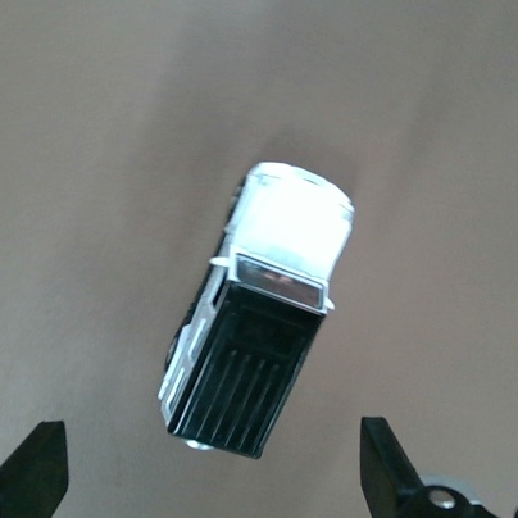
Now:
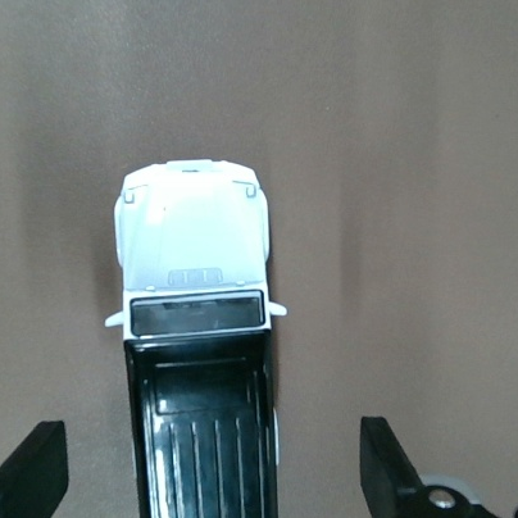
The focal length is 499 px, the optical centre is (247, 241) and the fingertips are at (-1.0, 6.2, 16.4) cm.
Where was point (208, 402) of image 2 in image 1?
[263, 345]
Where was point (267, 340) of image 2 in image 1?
[319, 320]
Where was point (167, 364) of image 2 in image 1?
[249, 308]
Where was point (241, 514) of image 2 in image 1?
[246, 429]
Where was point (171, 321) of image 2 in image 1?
[261, 279]
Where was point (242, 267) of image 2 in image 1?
[317, 264]
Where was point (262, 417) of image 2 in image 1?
[292, 369]
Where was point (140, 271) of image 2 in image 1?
[251, 237]
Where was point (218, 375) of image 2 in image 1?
[279, 329]
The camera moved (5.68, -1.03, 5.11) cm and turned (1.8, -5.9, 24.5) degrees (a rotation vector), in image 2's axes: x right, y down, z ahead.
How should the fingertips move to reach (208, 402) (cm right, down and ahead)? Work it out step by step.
Match in image 1: (263, 345)
Lens distortion: small
Corrected for the turn = (263, 345) rotated by (-1.8, 5.9, -24.5) degrees = (360, 335)
Parallax in x = 360 - 208 = 152 px
Pixels from centre = 360 - 247 = 113 px
Depth = (focal length · move right - pixels from centre · move ahead) / parallax = (499 · 5.68 - 113 · 5.11) / 152 = (2834.32 - 577.43) / 152 = 2256.89 / 152 = 14.8 cm
Right of the camera = (x - centre x) · depth / focal length = (208 - 247) · 14.8 / 499 = -1.2 cm
Down from the camera = (y - centre y) · depth / focal length = (402 - 241) · 14.8 / 499 = 4.8 cm
From the fingertips = (right, down, depth) - fingertips = (-1.2, 4.8, 14.8) - (-1.0, 6.2, 16.4) = (-0.2, -1.4, -1.6) cm
Between the fingers? maybe
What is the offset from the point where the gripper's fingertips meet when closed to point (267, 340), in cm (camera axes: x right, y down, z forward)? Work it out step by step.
Match in image 1: (319, 320)
Lens distortion: small
Corrected for the turn = (319, 320) rotated by (-1.8, 5.9, -24.5) degrees = (402, 289)
Parallax in x = 402 - 267 = 135 px
Pixels from centre = 402 - 247 = 155 px
Depth = (focal length · move right - pixels from centre · move ahead) / parallax = (499 · 5.68 - 155 · 5.11) / 135 = (2834.32 - 792.05) / 135 = 2042.27 / 135 = 15.1 cm
Right of the camera = (x - centre x) · depth / focal length = (267 - 247) · 15.1 / 499 = 0.6 cm
Down from the camera = (y - centre y) · depth / focal length = (340 - 241) · 15.1 / 499 = 3.0 cm
From the fingertips = (right, down, depth) - fingertips = (0.6, 3.0, 15.1) - (-1.0, 6.2, 16.4) = (1.6, -3.2, -1.3) cm
Between the fingers? no
